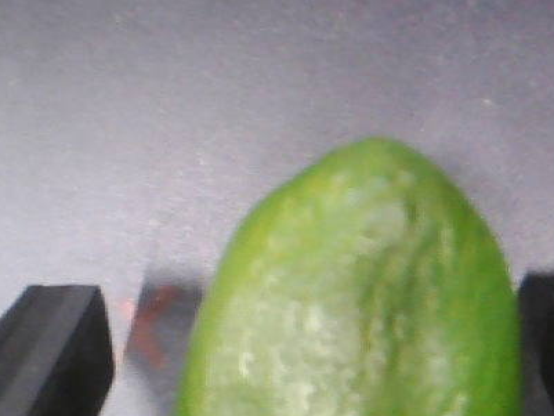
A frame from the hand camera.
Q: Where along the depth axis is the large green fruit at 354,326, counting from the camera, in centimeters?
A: Maybe 9.5 centimeters.
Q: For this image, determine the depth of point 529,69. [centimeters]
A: 14.8 centimeters from the camera.
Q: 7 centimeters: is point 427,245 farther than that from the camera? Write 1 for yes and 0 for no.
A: 1
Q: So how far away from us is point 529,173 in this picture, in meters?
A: 0.146 meters, roughly.
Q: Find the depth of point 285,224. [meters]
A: I'd say 0.103 meters.
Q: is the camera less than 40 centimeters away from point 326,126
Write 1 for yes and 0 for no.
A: 1
